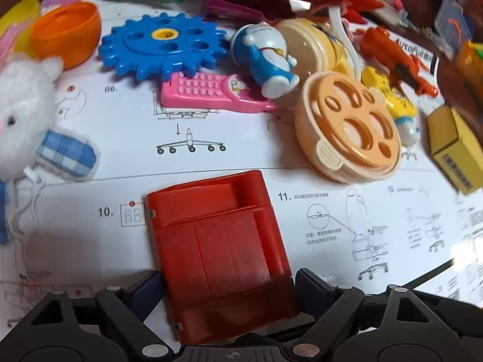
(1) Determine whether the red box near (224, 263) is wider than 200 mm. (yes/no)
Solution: no
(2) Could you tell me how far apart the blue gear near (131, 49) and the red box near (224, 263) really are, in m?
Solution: Straight line: 0.192 m.
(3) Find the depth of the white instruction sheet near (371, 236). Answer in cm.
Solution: It's about 21.4 cm away.
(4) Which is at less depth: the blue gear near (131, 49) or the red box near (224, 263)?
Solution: The red box is nearer the lens.
